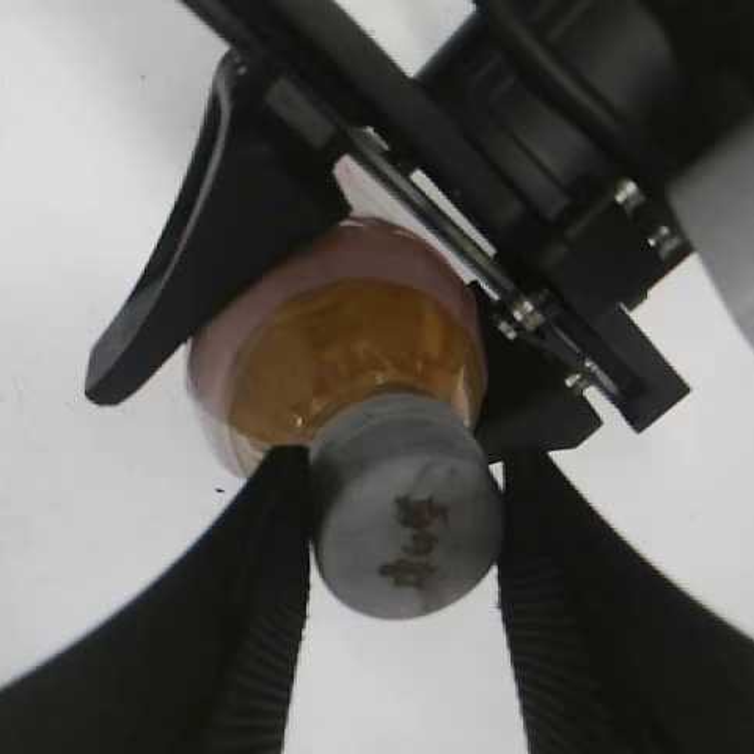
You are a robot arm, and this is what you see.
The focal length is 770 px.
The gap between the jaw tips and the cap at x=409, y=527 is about 1.7cm.
